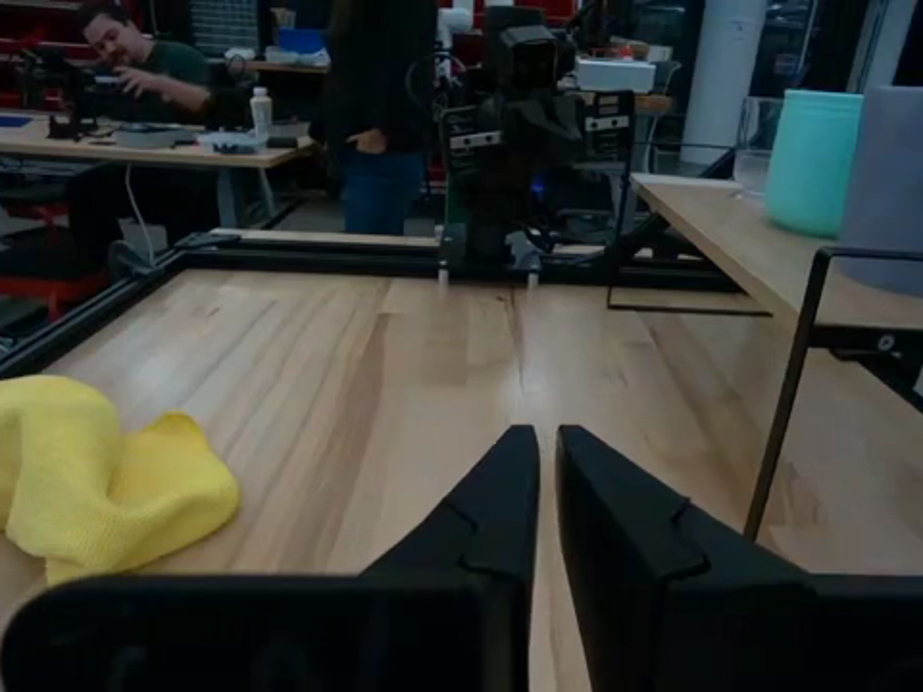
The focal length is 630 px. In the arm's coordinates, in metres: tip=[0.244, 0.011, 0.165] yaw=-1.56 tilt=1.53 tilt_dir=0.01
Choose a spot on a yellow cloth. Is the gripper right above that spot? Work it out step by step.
Yellow cloth: pixel (10, 458)
Spot straight below the gripper: below the image
Offset right in the image: about -0.265 m
Offset up in the image: about 0.187 m
Image right, in the arm's axes = (cos(yaw), sin(yaw)) = (cos(-1.56), sin(-1.56)) = (0.011, -1.000)
Image up, in the arm's axes = (-sin(yaw), cos(yaw)) = (1.000, 0.011)
Move = offset right * image right + offset up * image up = -0.265 * (0.011, -1.000) + 0.187 * (1.000, 0.011) = (0.184, 0.267) m
Goal = tip + move = (0.244, 0.011) + (0.184, 0.267) = (0.428, 0.278) m
Distance to move = sqrt(0.184^2 + 0.267^2) = 0.324 m
Lined up (within 0.02 m)? 0.324 >= 0.02, so no
